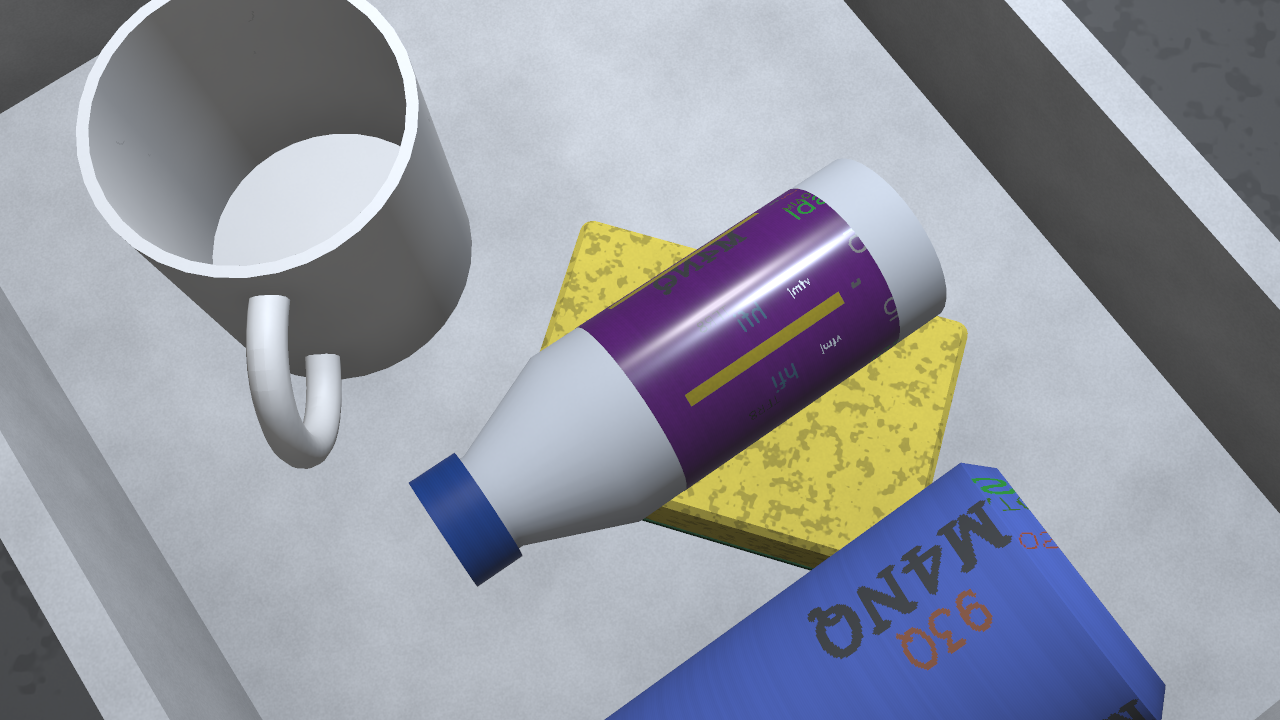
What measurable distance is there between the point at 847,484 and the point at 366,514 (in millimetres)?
143

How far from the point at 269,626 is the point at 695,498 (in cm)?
13.3

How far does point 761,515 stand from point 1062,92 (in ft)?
0.46

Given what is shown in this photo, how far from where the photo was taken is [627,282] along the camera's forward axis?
35.5 cm

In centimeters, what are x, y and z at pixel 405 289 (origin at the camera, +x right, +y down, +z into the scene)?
(-6.4, -1.9, 35.0)

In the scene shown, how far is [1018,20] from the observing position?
342 mm

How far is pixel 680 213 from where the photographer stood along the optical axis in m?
0.40

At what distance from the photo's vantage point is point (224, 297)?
1.036 feet

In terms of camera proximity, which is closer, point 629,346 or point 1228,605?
point 629,346

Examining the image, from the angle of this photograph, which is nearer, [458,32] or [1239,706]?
[1239,706]

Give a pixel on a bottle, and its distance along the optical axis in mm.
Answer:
(690, 369), 296 mm

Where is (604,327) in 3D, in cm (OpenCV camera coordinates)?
(-0.8, -0.8, 30.5)

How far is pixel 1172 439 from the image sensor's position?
1.257 feet

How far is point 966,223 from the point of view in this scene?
0.40 metres

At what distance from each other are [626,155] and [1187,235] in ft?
0.55

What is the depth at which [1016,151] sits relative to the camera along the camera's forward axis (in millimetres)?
384

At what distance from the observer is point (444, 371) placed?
0.39 m

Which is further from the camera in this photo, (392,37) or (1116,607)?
(1116,607)
